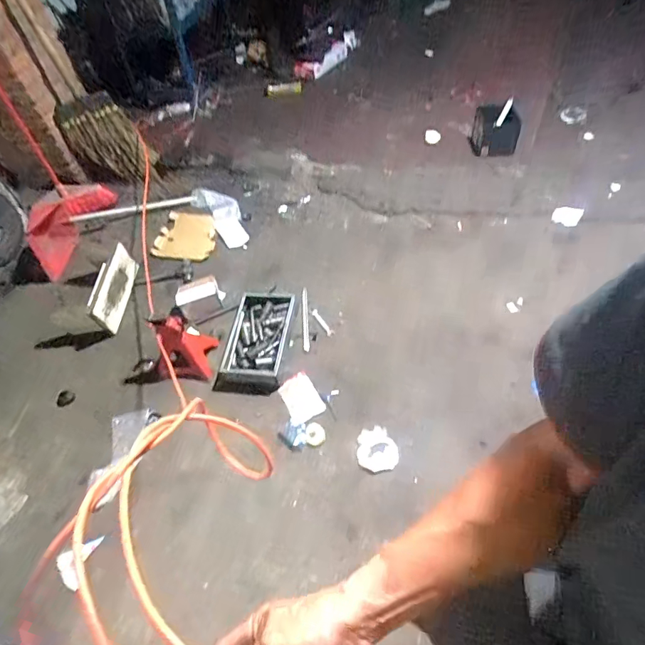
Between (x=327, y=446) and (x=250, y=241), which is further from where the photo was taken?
(x=250, y=241)

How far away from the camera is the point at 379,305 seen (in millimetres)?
1698

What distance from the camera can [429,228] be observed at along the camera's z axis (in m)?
1.936

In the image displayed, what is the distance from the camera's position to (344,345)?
1.661m

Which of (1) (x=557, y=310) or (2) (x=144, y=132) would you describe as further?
(2) (x=144, y=132)

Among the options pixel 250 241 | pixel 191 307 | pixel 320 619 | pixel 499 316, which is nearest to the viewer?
pixel 320 619

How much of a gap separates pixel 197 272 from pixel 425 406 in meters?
1.044

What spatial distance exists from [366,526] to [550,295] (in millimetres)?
953

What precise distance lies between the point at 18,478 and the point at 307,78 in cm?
237.9

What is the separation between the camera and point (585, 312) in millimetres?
296

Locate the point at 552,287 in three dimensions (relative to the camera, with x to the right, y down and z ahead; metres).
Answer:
(0.758, -0.116, 1.507)

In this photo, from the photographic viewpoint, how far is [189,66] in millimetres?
2367

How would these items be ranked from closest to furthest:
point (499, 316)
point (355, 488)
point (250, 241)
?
point (355, 488)
point (499, 316)
point (250, 241)

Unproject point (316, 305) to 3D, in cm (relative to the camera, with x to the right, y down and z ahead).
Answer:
(-2.2, -6.1, 167.9)

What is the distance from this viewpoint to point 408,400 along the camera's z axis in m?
1.500

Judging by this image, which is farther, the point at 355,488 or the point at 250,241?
the point at 250,241

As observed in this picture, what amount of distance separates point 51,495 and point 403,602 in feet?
4.923

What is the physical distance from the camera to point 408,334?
1.666 m

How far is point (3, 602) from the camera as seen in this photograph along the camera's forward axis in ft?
4.224

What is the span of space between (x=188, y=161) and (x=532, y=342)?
1.687 metres

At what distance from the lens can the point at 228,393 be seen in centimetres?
151.2

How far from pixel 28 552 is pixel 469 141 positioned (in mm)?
2212

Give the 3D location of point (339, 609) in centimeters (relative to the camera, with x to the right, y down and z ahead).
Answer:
(1.3, 22.1, 35.3)
